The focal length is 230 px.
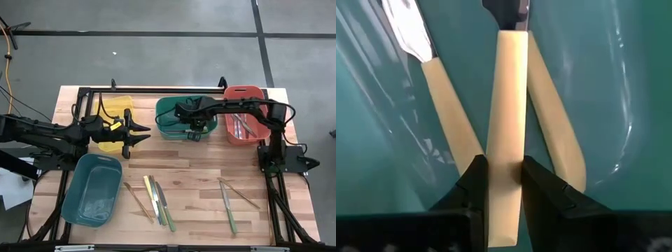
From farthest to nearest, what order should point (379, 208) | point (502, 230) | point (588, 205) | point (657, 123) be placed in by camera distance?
point (657, 123) → point (379, 208) → point (502, 230) → point (588, 205)

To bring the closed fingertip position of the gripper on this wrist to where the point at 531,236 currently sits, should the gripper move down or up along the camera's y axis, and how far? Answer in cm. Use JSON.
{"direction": "down", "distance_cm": 2.2}

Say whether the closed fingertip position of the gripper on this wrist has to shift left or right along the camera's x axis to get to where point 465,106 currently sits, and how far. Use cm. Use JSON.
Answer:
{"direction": "left", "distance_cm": 2.5}

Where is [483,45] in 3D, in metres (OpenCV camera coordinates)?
(-0.011, -0.042, 0.119)

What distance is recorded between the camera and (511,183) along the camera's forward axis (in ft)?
0.318

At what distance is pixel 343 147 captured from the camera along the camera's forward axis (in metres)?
0.113

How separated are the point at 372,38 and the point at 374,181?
2.97 inches

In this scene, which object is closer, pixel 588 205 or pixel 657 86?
pixel 588 205

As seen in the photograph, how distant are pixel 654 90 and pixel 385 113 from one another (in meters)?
0.157

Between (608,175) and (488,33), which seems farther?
(608,175)

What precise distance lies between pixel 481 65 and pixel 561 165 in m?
0.081

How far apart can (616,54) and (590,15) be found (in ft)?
0.099

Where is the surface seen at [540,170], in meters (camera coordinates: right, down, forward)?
(0.014, 0.017, 0.088)

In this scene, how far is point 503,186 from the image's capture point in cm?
9.7

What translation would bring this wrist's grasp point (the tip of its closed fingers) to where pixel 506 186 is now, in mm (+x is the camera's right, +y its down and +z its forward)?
(-2, 8, -13)

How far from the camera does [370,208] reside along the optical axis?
0.125 m

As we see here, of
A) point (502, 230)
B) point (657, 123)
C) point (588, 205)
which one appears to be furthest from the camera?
point (657, 123)

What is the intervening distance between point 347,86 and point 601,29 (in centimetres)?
14.1

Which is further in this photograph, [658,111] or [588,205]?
[658,111]

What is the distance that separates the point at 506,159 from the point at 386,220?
65mm

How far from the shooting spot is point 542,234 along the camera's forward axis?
0.073 m

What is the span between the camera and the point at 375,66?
0.108 meters

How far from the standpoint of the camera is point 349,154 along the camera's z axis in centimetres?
11.4

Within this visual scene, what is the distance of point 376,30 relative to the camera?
0.335 feet

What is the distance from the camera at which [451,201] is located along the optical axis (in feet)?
0.207

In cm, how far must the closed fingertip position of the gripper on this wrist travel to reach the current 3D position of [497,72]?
4.4

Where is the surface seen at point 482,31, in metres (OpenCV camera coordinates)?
(-0.011, -0.049, 0.117)
